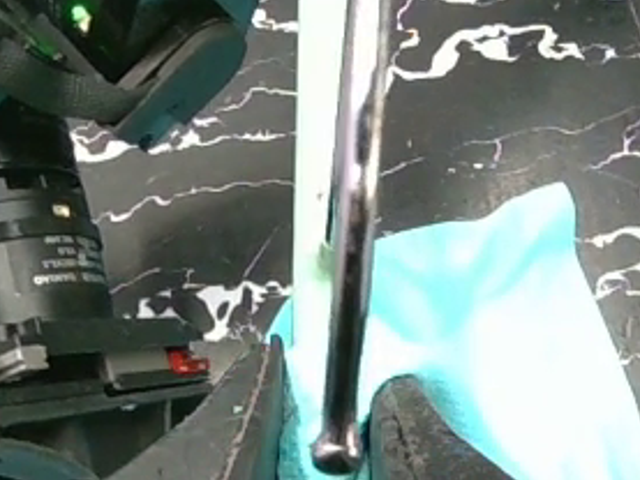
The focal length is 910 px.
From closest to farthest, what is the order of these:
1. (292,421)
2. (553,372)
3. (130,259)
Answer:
(292,421) → (553,372) → (130,259)

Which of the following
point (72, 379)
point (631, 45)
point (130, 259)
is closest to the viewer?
point (72, 379)

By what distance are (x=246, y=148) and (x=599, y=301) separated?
18.9 cm

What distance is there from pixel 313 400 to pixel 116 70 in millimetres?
189

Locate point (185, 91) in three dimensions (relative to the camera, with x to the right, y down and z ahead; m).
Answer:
(-0.045, -0.050, 0.305)

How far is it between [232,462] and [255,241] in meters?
0.348

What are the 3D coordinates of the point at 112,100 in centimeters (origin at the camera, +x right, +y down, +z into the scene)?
(-6.6, -4.5, 29.2)

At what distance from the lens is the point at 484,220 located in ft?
1.433

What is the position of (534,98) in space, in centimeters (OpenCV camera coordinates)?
(11.1, -7.3, 46.6)

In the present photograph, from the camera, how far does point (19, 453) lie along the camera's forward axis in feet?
0.830

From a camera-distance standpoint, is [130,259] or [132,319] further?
[130,259]

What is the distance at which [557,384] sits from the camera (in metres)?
0.403

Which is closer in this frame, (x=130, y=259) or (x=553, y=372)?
(x=553, y=372)

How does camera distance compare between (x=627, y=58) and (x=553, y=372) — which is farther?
(x=627, y=58)

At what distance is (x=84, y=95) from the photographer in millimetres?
288

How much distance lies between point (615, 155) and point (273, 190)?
0.563 feet

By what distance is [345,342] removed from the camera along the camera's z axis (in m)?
0.131

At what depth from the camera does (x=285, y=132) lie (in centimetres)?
46.5

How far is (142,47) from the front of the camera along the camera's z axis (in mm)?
290

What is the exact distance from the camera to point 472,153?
455mm

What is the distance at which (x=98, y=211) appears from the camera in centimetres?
45.3

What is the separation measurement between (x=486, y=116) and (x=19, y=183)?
252 mm

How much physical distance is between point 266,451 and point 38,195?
8.23 inches
